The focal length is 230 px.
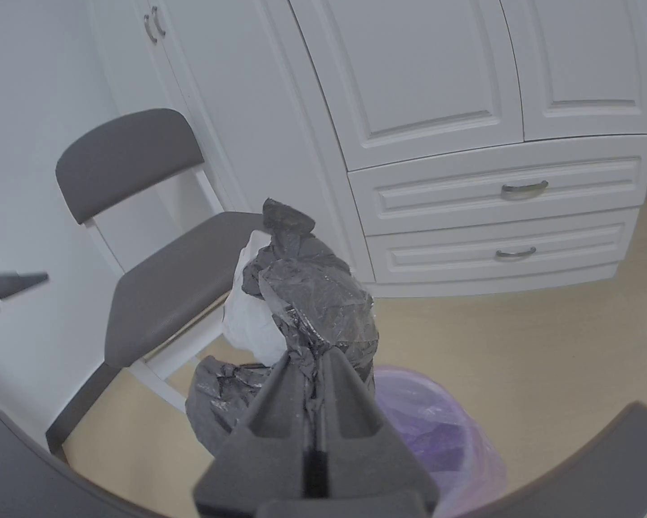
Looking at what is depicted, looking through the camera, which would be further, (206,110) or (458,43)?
(206,110)

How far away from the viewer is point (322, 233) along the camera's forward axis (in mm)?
679

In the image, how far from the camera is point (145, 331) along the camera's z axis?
26.5cm

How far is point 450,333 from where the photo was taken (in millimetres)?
598

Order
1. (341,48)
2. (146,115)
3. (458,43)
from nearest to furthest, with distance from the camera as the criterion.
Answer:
1. (458,43)
2. (341,48)
3. (146,115)

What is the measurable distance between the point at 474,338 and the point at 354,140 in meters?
0.589

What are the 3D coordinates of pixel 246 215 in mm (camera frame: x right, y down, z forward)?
(-182, -101, 525)

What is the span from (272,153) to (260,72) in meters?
0.205

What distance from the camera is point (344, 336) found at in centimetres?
9.3

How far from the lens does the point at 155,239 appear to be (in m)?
0.981

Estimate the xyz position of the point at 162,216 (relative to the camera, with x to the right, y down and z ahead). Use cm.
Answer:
(-80.9, -19.5, 99.8)

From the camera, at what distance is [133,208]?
86.7 centimetres

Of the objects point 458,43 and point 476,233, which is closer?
point 458,43

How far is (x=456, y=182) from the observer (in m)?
0.458

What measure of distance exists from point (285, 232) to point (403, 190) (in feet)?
1.540

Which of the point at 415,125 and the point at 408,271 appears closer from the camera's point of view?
the point at 415,125

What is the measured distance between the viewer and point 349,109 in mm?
431

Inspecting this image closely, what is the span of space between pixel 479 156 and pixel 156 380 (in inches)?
27.99

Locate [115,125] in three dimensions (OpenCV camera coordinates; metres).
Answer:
(-0.538, -0.326, 0.399)

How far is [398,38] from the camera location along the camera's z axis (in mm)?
310

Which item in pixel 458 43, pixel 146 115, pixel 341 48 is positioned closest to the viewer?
pixel 458 43

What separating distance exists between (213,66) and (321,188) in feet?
1.425

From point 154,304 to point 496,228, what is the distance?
28.49 inches
